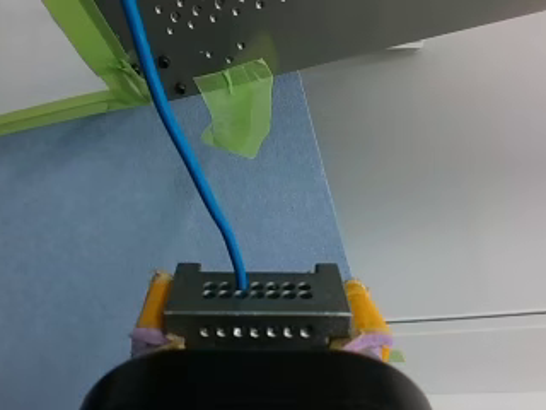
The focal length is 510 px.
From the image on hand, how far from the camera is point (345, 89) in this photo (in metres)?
0.63

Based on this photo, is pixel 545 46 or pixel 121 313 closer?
pixel 545 46

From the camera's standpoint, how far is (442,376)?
34.08 inches

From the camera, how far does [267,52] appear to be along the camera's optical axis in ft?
1.46

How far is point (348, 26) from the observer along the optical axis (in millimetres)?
421

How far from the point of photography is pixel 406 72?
2.005ft

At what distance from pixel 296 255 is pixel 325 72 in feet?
0.81

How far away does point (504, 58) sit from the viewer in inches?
23.36

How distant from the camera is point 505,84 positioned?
60.7 centimetres

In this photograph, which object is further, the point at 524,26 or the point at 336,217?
the point at 336,217

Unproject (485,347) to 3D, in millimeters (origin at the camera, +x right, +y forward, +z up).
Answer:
(318, 781, -214)

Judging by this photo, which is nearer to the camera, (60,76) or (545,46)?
(60,76)

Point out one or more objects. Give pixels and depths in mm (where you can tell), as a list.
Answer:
- blue cable [186,154]
- grey connector [255,301]
- table [430,159]: 657 mm

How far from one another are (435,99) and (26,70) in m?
0.45

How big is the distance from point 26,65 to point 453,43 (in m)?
0.45

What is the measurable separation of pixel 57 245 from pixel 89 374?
228mm

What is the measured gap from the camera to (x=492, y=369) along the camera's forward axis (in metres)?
0.84

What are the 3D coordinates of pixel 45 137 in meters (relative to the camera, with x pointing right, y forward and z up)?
(-0.283, 0.631, 0.084)
